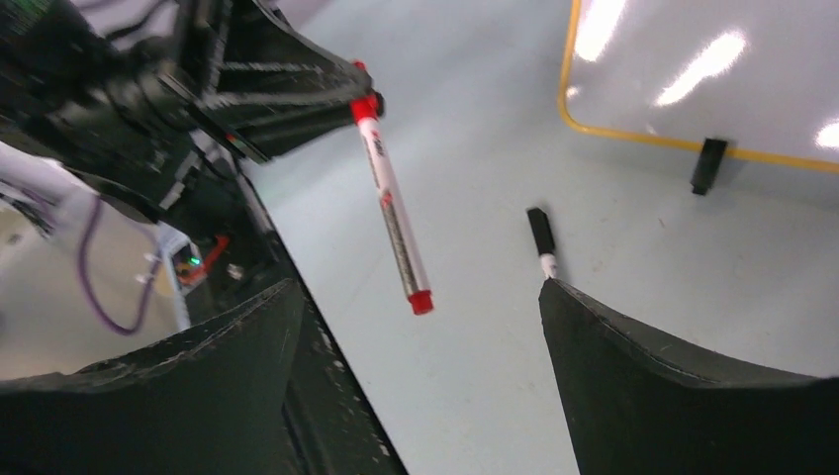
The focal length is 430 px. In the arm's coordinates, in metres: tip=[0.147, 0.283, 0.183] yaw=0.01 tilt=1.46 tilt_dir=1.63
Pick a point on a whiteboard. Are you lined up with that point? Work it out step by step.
Whiteboard: at (689, 69)
Spot straight below the gripper: (521, 390)
Gap right in the image ≈ 0.146 m
Gap up in the image ≈ 0.176 m
Image right, in the arm's axes = (cos(yaw), sin(yaw)) = (cos(0.01), sin(0.01)) = (1.000, 0.010)
Image up, in the arm's axes = (-sin(yaw), cos(yaw)) = (-0.010, 1.000)
Move = gap right × image right + gap up × image up = 0.146 × (1.000, 0.010) + 0.176 × (-0.010, 1.000) = (0.144, 0.177) m
New position = tip + move = (0.147, 0.283) + (0.144, 0.177) = (0.291, 0.460) m
Length of the move = √(0.144² + 0.177²) = 0.228 m
Lined up (within 0.02 m)? 0.228 ≥ 0.02, so no
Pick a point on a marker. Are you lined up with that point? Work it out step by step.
Marker: at (412, 272)
Spot straight below the gripper: (521, 390)
Gap right in the image ≈ -0.011 m
Gap up in the image ≈ 0.016 m
Image right, in the arm's axes = (cos(yaw), sin(yaw)) = (cos(0.01), sin(0.01)) = (1.000, 0.010)
Image up, in the arm's axes = (-sin(yaw), cos(yaw)) = (-0.010, 1.000)
Move = gap right × image right + gap up × image up = -0.011 × (1.000, 0.010) + 0.016 × (-0.010, 1.000) = (-0.011, 0.016) m
New position = tip + move = (0.147, 0.283) + (-0.011, 0.016) = (0.136, 0.299) m
Length of the move = √((-0.011)² + 0.016²) = 0.019 m
Lined up (within 0.02 m)? 0.019 < 0.02, so yes
